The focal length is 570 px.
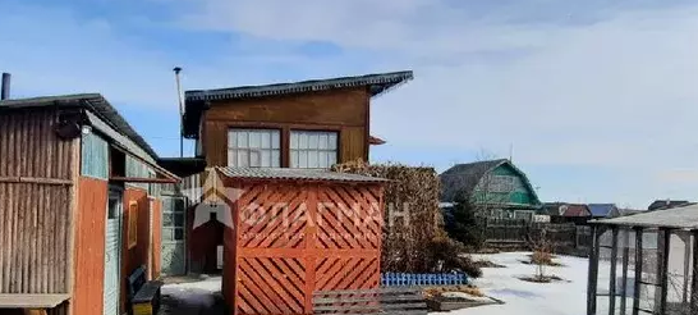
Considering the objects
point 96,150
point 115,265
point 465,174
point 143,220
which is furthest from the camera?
point 465,174

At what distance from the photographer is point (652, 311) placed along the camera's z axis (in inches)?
389

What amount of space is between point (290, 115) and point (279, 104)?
484mm

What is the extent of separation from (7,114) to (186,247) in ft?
36.4

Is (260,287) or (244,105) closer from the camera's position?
(260,287)

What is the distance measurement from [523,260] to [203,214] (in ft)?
42.9

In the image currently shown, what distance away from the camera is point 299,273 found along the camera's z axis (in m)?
10.8

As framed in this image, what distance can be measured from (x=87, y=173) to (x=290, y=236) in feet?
13.2

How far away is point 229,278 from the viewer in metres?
11.5

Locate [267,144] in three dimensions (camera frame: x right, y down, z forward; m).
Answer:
(-2.49, -0.39, 17.15)

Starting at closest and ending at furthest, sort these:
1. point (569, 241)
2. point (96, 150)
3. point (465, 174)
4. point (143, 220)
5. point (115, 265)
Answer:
point (96, 150)
point (115, 265)
point (143, 220)
point (569, 241)
point (465, 174)

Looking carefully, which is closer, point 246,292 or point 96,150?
point 96,150

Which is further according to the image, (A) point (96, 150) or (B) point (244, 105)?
(B) point (244, 105)

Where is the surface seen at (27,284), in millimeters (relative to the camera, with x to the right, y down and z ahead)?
(-4261, 1672, 7105)

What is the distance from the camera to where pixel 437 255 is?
16.5m

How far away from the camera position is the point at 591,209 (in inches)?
1667

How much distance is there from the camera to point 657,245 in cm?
991

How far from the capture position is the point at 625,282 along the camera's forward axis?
10.4m

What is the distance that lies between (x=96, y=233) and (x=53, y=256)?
1.33 m

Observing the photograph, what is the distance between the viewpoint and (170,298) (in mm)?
13126

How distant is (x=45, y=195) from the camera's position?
23.8ft

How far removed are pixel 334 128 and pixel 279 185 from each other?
6.98 metres

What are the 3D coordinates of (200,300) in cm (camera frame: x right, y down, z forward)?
(-353, 335, 1301)
